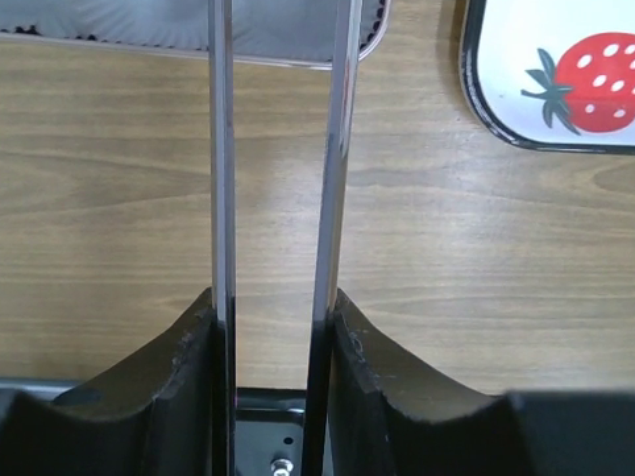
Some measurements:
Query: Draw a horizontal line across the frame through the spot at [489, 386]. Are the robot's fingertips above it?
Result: Yes.
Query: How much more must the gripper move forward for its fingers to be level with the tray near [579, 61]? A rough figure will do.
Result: About 13 cm, forward only.
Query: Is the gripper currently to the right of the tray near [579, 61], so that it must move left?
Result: No
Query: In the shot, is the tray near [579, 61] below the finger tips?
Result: No.
